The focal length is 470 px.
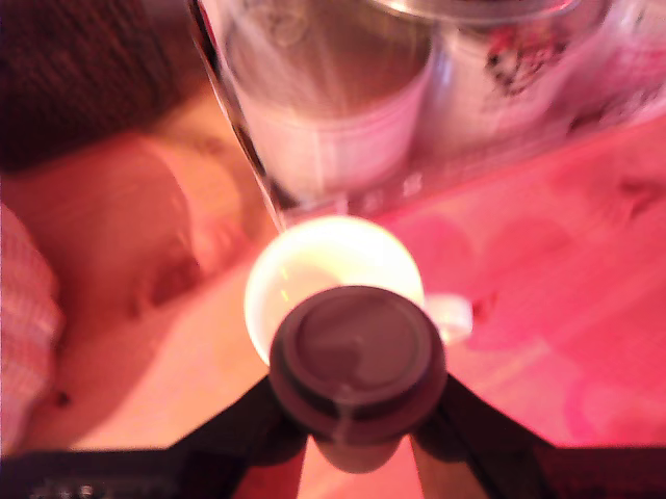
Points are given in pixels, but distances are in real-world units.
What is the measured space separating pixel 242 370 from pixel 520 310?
175 mm

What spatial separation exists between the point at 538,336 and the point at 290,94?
0.204 metres

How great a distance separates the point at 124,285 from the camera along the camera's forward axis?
0.989 feet

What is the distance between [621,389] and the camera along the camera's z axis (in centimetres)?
27.6

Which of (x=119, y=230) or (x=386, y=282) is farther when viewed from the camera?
(x=119, y=230)

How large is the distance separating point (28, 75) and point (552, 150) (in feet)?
1.097

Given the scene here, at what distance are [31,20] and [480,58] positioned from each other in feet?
0.892

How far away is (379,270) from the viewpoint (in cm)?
23.8

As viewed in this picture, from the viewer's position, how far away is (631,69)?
0.925 ft

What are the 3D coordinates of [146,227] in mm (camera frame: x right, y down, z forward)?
(-128, -18, 317)

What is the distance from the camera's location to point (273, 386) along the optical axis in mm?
89

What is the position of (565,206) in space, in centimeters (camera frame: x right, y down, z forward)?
(15.7, -3.2, 32.2)

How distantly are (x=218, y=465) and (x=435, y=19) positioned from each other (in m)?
0.224

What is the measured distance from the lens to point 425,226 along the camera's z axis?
1.040 ft

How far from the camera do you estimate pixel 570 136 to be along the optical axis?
318 millimetres

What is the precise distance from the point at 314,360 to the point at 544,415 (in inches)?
9.13

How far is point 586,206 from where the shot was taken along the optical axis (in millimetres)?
322

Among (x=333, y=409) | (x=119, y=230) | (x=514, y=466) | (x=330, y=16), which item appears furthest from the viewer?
(x=119, y=230)

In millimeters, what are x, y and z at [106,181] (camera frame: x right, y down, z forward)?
(-161, -51, 331)

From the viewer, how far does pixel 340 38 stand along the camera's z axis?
0.226 meters

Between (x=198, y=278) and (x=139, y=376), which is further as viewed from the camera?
(x=198, y=278)

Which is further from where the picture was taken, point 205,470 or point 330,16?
point 330,16

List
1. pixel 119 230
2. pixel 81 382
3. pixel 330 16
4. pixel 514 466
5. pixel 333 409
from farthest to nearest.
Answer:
pixel 119 230, pixel 81 382, pixel 330 16, pixel 333 409, pixel 514 466
